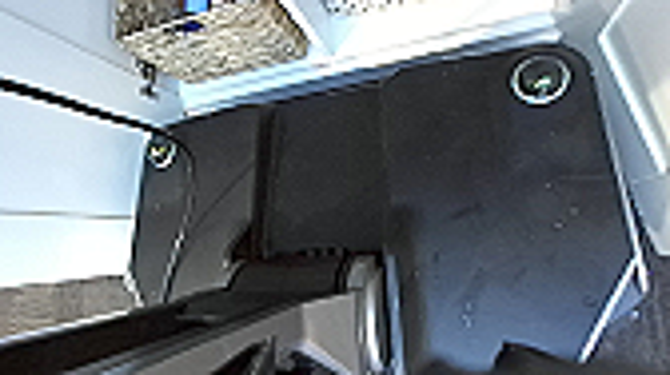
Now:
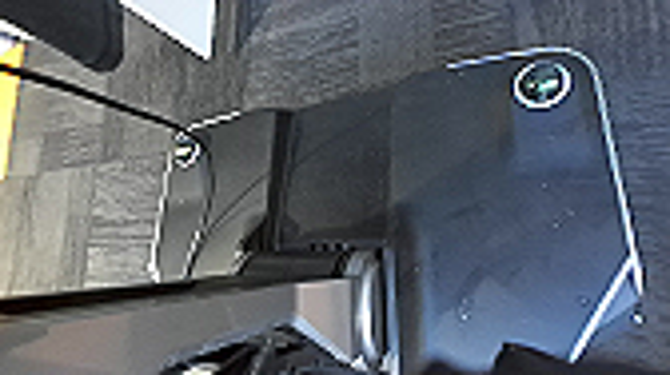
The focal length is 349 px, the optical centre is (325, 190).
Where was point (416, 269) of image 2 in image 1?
[417, 273]
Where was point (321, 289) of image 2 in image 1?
[326, 306]
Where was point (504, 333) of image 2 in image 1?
[506, 334]
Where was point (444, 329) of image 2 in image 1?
[447, 333]
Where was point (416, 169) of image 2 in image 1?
[413, 168]
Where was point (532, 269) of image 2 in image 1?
[537, 270]
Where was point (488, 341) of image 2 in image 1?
[490, 343]
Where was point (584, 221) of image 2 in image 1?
[587, 220]
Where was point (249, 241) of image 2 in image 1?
[237, 248]
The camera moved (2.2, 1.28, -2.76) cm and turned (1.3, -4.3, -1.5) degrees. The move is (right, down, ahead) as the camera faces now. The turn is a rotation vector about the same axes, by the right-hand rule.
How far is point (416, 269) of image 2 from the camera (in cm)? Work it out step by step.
Same point in image 1: (417, 273)
Lens distortion: small
With the camera's turn undone = (417, 273) rotated by (-1.3, 4.3, 1.5) degrees = (444, 286)
Parallax in x = 444 − 416 = 28 px
Pixels from centre = 444 − 325 = 119 px
Depth = (focal length × move right − pixels from centre × move ahead) / parallax = (349 × 2.2 − 119 × (-2.76)) / 28 = (767.8 − (-328.44)) / 28 = 1096.24 / 28 = 39.2 cm
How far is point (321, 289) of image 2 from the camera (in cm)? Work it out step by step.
Same point in image 1: (326, 306)
Lens distortion: small
With the camera's turn undone = (326, 306) rotated by (-1.3, 4.3, 1.5) degrees = (349, 316)
Parallax in x = 349 − 321 = 28 px
Pixels from centre = 349 − 325 = 24 px
Depth = (focal length × move right − pixels from centre × move ahead) / parallax = (349 × 2.2 − 24 × (-2.76)) / 28 = (767.8 − (-66.24)) / 28 = 834.04 / 28 = 29.8 cm
